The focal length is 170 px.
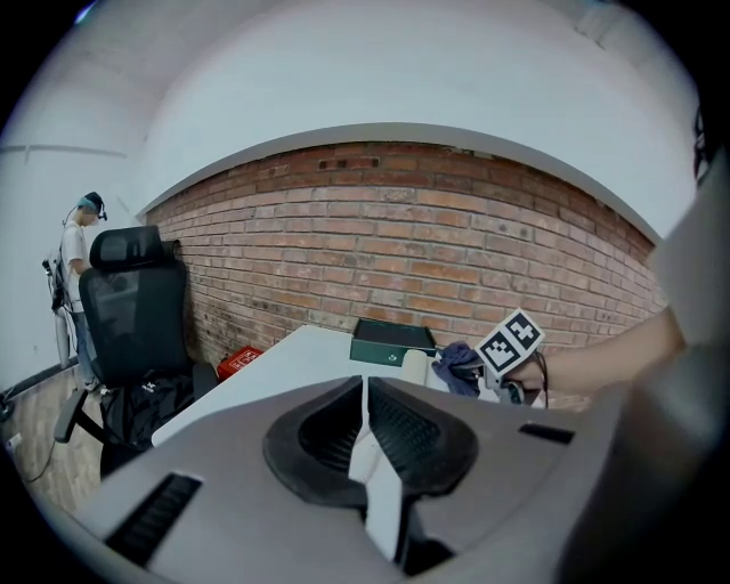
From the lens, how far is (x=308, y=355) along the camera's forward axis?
1.618 feet

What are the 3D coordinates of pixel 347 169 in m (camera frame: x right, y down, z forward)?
(-0.064, -0.436, 0.536)

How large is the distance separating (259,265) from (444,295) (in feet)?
2.513

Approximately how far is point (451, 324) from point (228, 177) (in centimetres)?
123.3

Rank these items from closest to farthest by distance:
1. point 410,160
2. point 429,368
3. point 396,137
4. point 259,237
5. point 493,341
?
point 493,341 < point 429,368 < point 396,137 < point 410,160 < point 259,237

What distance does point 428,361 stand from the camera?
15.31 inches

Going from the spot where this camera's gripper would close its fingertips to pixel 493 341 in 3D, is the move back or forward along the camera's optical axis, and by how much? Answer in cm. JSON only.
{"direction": "forward", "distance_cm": 11.7}

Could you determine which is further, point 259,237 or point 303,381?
point 259,237

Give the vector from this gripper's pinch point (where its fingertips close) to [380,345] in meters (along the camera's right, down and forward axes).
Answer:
(0.034, 0.097, 0.358)

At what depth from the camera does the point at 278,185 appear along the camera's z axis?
0.604 metres

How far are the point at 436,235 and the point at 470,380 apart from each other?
428 millimetres

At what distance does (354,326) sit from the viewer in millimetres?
647

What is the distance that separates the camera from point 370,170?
1.710ft

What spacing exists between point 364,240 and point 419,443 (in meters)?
0.571

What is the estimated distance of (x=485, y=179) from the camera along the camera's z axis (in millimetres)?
443

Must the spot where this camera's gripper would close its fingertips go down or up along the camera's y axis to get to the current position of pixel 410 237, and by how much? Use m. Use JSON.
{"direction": "up", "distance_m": 0.230}

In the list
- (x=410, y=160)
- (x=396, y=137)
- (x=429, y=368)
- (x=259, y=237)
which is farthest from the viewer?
(x=259, y=237)

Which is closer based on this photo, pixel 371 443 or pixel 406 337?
pixel 371 443

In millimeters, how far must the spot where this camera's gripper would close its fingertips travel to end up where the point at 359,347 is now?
382

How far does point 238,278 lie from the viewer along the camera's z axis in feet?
2.438

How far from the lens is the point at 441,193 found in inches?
19.23

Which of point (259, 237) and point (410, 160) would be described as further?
point (259, 237)

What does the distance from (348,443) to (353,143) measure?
76.1 cm

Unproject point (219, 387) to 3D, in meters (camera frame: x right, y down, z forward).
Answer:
(-0.341, 0.225, 0.300)

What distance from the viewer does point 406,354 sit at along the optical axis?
396 mm

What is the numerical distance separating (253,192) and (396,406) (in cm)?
91.7

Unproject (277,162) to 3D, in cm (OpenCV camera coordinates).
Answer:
(-37.1, -54.9, 58.3)
